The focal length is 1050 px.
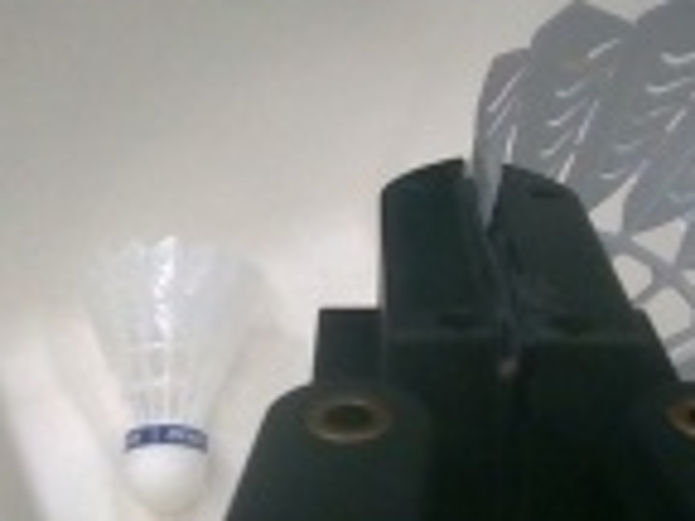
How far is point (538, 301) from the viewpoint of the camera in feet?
0.275

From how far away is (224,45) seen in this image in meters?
0.338

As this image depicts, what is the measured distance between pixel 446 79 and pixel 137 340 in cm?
14.7

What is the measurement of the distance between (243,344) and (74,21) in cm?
13.7

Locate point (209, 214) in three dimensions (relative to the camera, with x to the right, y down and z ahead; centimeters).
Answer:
(-5.0, -1.7, 38.7)

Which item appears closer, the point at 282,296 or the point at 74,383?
the point at 74,383

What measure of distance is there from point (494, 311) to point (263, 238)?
1.067ft

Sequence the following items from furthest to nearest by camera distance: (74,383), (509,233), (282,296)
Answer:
(282,296) → (74,383) → (509,233)

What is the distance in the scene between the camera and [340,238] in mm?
420

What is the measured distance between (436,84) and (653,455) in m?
0.330

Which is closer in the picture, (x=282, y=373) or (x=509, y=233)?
(x=509, y=233)

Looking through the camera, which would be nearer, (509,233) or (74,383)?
(509,233)

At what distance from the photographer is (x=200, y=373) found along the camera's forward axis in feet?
1.128

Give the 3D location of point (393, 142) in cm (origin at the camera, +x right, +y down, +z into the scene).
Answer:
(1.8, -4.6, 40.6)

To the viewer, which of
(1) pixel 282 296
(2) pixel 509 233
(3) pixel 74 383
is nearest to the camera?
(2) pixel 509 233

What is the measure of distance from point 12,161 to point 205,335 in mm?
82

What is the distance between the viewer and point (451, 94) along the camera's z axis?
39.0cm

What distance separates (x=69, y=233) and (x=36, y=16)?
0.086m

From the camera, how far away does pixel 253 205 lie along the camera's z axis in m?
0.393

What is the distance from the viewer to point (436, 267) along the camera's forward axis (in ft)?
0.298

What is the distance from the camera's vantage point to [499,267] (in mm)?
92

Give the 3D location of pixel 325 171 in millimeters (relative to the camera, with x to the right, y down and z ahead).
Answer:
(-8, -34, 400)

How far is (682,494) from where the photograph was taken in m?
0.064
